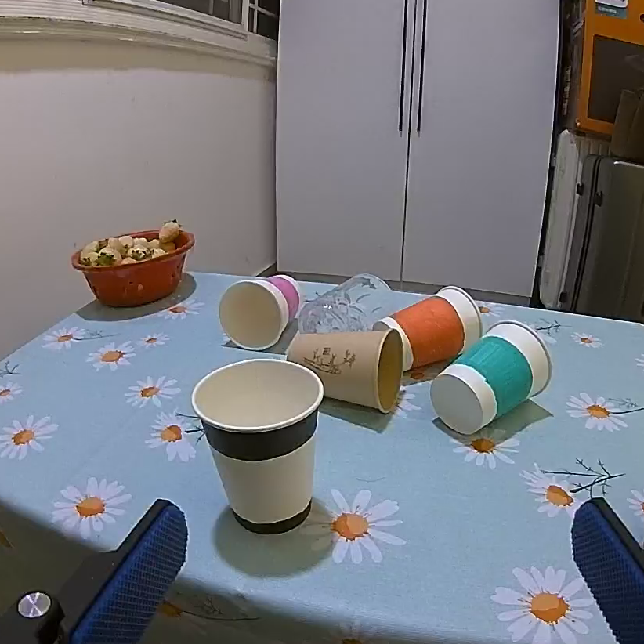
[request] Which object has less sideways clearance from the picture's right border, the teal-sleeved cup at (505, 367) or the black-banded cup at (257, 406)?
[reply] The teal-sleeved cup.
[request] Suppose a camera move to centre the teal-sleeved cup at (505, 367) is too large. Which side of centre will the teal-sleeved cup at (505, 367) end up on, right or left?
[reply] Left.
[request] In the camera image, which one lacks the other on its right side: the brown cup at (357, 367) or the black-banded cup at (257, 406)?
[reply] The brown cup.
